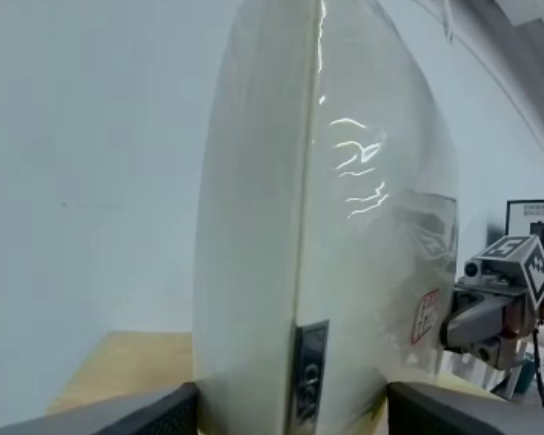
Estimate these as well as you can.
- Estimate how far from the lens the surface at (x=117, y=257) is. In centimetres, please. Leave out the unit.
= 41.9
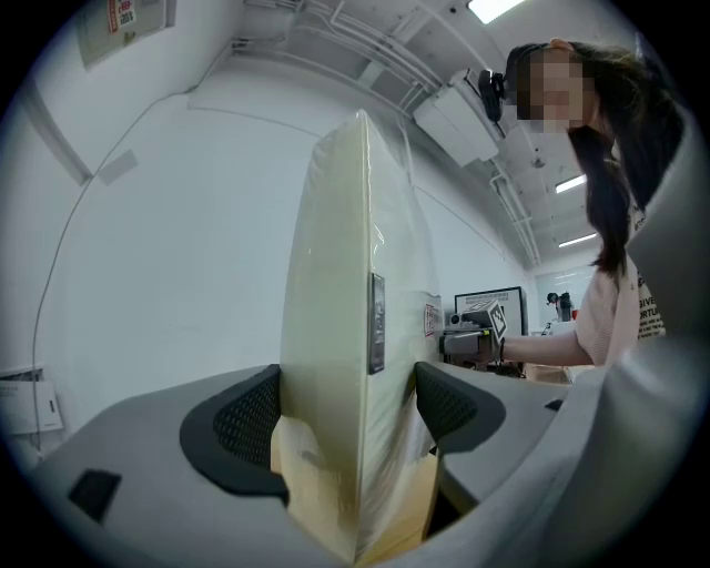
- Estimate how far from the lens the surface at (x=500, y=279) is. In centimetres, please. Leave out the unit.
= 196.8
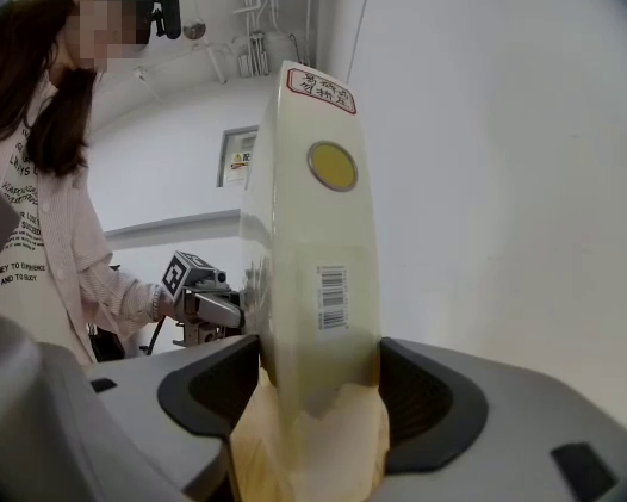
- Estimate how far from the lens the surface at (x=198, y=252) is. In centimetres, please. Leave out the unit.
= 122.0
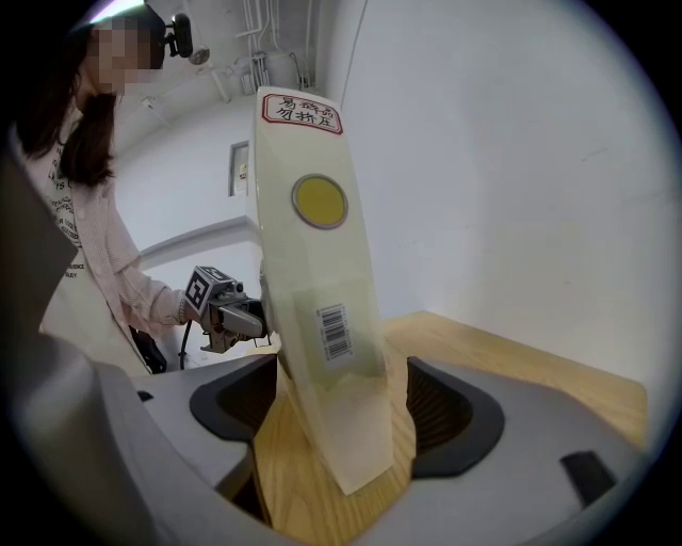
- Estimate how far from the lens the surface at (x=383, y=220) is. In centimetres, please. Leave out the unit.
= 71.8
